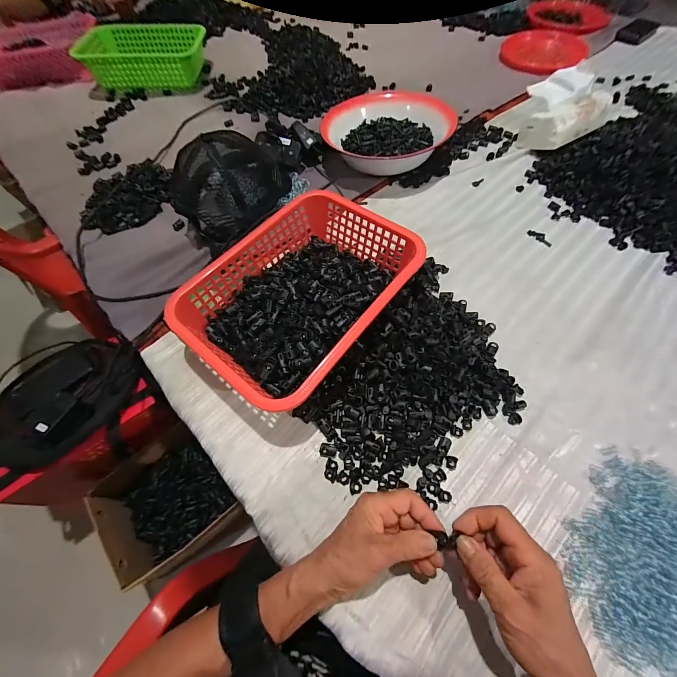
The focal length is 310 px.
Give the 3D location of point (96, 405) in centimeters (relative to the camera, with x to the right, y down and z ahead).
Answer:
(-45.1, 12.6, 58.2)

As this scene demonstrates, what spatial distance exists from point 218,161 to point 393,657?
2.142 feet

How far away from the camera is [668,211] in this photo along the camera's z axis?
50.1cm

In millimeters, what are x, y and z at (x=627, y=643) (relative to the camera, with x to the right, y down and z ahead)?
(262, 277, 283)

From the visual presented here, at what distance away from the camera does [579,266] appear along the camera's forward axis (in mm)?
500

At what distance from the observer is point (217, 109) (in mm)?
746

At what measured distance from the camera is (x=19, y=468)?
0.54m

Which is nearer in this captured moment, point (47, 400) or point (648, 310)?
point (648, 310)

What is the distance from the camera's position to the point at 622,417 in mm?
378

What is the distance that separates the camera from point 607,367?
1.356 feet

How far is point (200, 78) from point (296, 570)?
1.10 metres

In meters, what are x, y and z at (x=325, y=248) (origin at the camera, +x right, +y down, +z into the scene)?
(-0.021, -0.145, 0.504)

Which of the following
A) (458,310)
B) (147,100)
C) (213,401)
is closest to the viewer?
(213,401)

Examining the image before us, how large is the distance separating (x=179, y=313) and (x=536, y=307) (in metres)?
0.50

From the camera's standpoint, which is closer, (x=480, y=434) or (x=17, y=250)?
(x=480, y=434)

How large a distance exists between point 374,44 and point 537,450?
1.20m

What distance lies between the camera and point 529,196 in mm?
582

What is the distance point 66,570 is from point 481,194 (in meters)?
1.27

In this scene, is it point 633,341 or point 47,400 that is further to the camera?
point 47,400

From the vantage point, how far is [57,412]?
55.5 cm

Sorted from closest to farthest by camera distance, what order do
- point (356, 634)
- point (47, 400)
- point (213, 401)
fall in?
point (356, 634) < point (213, 401) < point (47, 400)

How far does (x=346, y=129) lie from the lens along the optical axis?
640 millimetres

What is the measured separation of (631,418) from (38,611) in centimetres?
121.4
